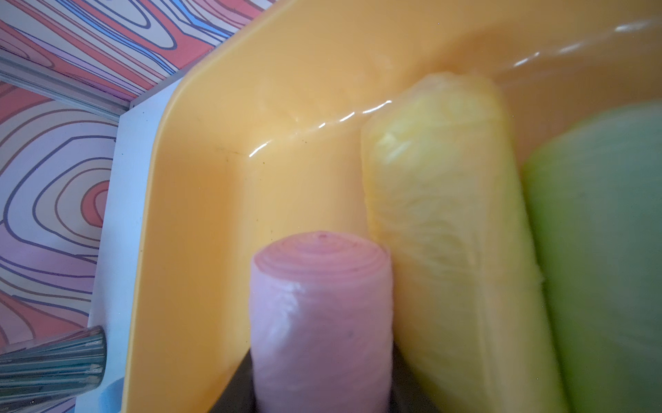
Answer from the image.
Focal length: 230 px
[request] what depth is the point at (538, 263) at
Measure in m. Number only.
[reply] 0.064
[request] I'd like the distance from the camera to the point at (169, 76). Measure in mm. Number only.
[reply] 380
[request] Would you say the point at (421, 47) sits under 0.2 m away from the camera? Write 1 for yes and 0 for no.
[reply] 1
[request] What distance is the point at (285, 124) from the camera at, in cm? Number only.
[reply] 17.1
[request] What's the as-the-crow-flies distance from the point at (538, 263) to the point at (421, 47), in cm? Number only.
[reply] 9.4
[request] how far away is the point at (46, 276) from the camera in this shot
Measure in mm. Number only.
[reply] 413
